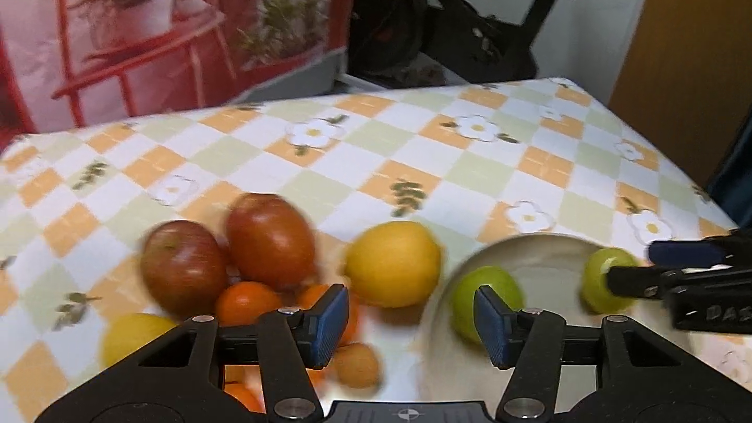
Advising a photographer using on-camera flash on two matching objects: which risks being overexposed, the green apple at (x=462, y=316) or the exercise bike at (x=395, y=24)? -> the green apple
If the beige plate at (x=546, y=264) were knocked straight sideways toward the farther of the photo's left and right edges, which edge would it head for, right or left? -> left
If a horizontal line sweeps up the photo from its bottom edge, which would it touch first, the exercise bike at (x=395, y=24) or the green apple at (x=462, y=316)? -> the green apple
